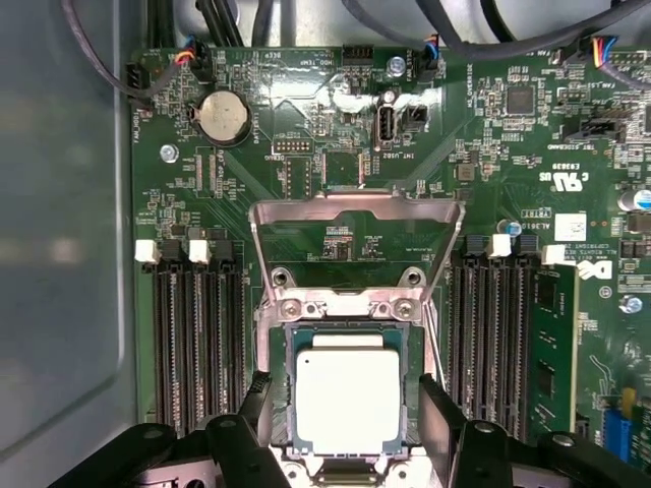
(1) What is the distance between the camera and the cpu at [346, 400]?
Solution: It's 165mm away.
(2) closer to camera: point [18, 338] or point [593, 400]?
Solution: That's point [18, 338].
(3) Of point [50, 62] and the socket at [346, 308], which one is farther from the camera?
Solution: That would be the socket at [346, 308].
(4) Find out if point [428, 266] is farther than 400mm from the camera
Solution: no
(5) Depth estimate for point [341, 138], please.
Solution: Around 168mm.
